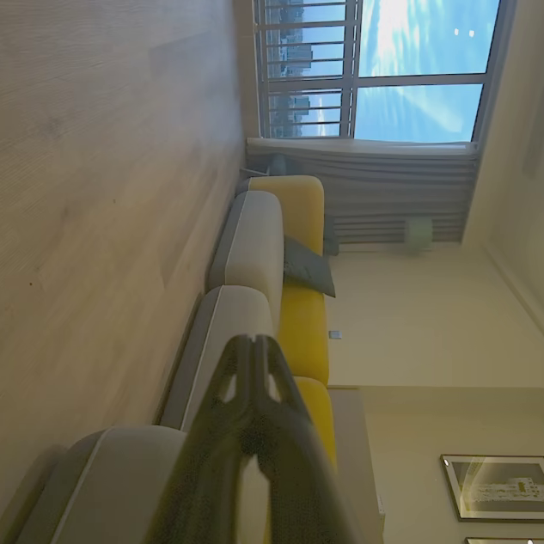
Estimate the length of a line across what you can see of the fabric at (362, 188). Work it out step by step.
Actual span: about 92.6 cm
Endpoints: (362, 242), (363, 141)
Span in pixels = sqrt((363 - 362)^2 + (242 - 141)^2) = 101 px
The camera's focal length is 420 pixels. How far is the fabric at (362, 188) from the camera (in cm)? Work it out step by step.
Depth = focal length * actual span / span in pixels = 420 * 92.6 / 101 = 385.1 cm
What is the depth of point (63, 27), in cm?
87.5
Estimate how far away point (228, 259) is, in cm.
219.1
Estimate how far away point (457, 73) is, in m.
3.964
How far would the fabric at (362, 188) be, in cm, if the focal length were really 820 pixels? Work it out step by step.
Depth = focal length * actual span / span in pixels = 820 * 92.6 / 101 = 751.8 cm
